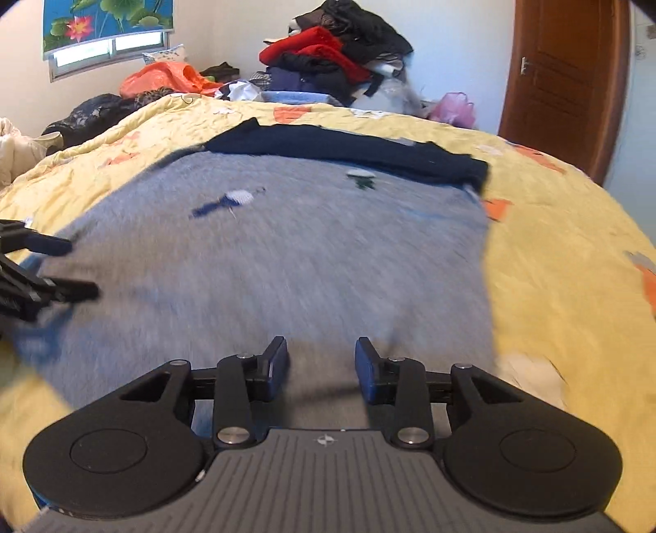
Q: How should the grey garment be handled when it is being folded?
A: Grasp it gently by its edges and smooth out any wrinkles before making each fold.
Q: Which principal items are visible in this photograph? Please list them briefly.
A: Bed, grey garment, clothing pile, door, window, robot grippers.
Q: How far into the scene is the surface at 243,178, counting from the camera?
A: 34 cm.
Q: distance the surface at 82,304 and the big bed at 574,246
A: 48 cm.
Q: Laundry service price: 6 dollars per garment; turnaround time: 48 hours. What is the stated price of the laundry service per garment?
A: The stated price is 6 dollars per garment.
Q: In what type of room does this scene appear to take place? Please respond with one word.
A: Bedroom
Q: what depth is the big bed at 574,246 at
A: 26 cm.
